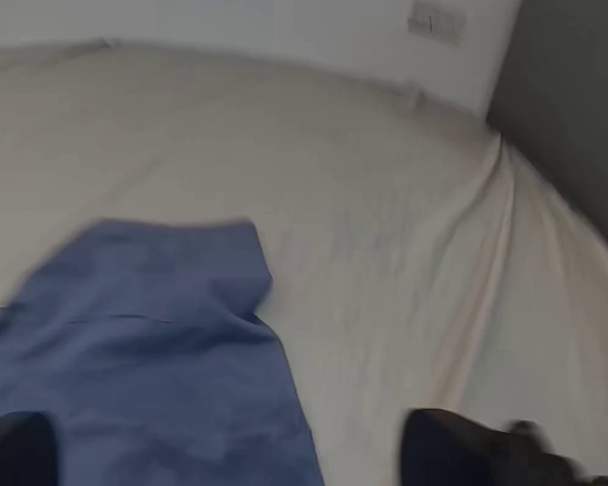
Which has the larger distance to the camera, the spot at x=69, y=273 or the spot at x=334, y=196?
the spot at x=334, y=196
Depth check: which is nearer the camera, the spot at x=83, y=82 or the spot at x=497, y=147?
the spot at x=83, y=82
Tell me the distance from the camera to the spot at x=245, y=474. A rough figure will do.
6 in
How much extra depth does the spot at x=169, y=31 have over the spot at x=256, y=356? A rough figure will do.
27 in
how far the spot at x=69, y=273 from the spot at x=256, y=356
A rough figure will do.
6 in
Kindly provide the distance between the spot at x=83, y=82 and the spot at x=169, y=31. A rough figure will do.
18 in
How far apart are the spot at x=245, y=474 and the spot at x=334, y=196 in real space, point to point? A rough figure will do.
12 in
